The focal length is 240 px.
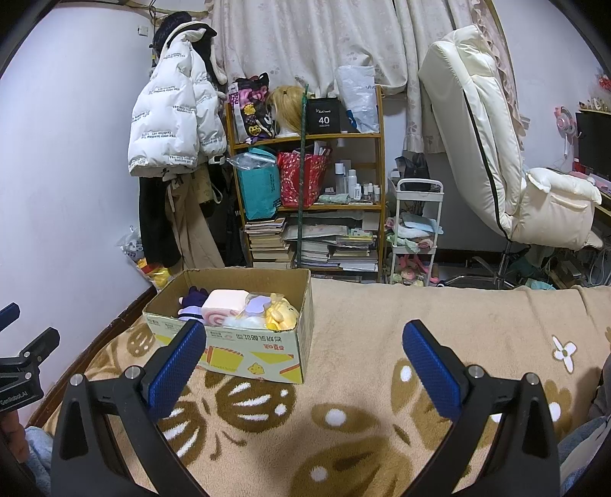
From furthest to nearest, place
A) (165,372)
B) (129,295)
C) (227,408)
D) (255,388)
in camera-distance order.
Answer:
(129,295) → (255,388) → (227,408) → (165,372)

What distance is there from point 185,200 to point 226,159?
0.919ft

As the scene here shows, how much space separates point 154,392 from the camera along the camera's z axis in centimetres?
5.6

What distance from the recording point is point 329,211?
1083mm

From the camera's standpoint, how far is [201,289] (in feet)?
1.35

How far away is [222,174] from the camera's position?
1.17 m

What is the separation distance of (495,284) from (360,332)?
97.5cm

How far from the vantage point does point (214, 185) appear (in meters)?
1.12

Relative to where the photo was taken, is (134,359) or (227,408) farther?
(134,359)

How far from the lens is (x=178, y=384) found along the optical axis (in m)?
0.07

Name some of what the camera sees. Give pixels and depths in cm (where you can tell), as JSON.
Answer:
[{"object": "cream chair", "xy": [497, 153]}, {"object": "yellow plush", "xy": [283, 314], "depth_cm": 31.5}, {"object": "white trolley", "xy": [416, 229], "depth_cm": 89.4}, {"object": "dark purple plush", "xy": [195, 298], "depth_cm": 38.2}, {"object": "bagged lilac toy", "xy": [256, 306], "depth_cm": 31.4}, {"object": "cardboard box", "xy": [244, 354], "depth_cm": 27.8}]

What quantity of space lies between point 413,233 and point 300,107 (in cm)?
71.9

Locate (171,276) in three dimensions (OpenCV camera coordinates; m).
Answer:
(-0.683, 0.114, 1.073)

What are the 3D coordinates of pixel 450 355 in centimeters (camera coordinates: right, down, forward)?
(5.6, 3.9, 7.1)

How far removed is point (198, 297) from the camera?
1.270ft

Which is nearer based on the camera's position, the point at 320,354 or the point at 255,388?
the point at 255,388

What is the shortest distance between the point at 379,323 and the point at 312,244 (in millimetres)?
776

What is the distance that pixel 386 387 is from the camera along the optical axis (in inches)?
11.03
